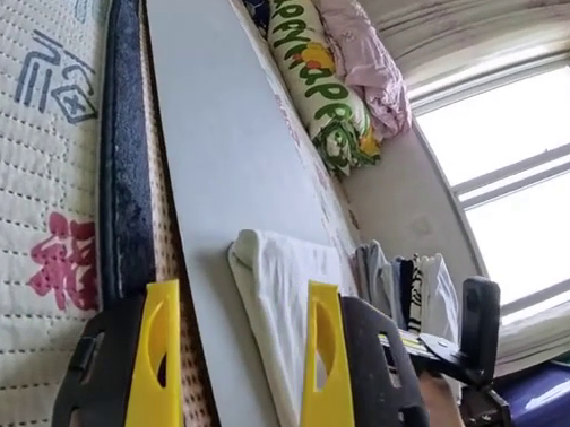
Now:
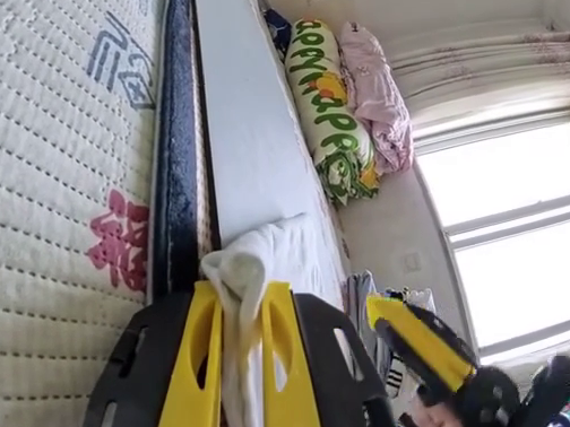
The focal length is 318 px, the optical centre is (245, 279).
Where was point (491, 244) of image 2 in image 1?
[501, 200]
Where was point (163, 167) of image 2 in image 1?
[107, 178]
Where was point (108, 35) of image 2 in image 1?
[36, 55]
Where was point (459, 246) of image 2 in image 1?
[469, 205]
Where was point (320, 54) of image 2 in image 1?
[302, 26]
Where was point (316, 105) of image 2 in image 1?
[304, 78]
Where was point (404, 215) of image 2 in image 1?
[408, 178]
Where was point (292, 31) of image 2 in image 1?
[270, 6]
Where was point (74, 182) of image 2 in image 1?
[8, 214]
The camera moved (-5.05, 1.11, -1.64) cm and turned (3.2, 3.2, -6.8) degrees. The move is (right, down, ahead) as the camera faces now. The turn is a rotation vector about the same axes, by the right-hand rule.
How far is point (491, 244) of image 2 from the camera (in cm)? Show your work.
Match in image 1: (501, 200)
Lens distortion: too large to triangulate
Depth by eye ~ 231.9 cm
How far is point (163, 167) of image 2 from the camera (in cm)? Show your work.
Match in image 1: (107, 178)
Lens distortion: too large to triangulate
Depth by eye ~ 26.3 cm
